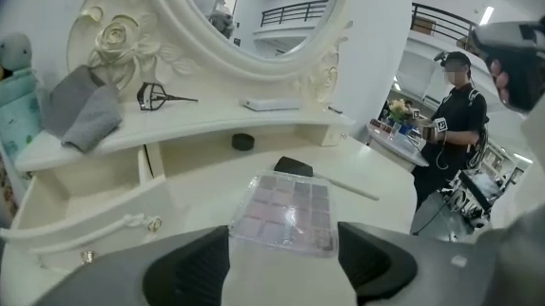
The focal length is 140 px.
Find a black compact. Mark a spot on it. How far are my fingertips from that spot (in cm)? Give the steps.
Where the fingertips would meet: pixel (290, 223), depth ≈ 11.0 cm
Black compact: pixel (292, 165), depth ≈ 26.2 cm
Forward = object depth − fingertip depth = 26.2 − 11.0 = 15.2 cm
Right of the fingertips ≈ 1.4 cm
Down from the fingertips ≈ -3.8 cm
Straight-line distance = √(forward² + right² + down²) = √(15.2² + 1.4² + (-3.8)²) = 15.7 cm
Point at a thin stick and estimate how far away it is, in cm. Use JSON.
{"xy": [353, 189], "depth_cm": 27.6}
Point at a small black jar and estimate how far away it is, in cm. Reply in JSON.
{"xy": [243, 142], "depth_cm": 29.5}
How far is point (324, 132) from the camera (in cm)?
40.6
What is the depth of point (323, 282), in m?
0.12
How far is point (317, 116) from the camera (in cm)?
35.2
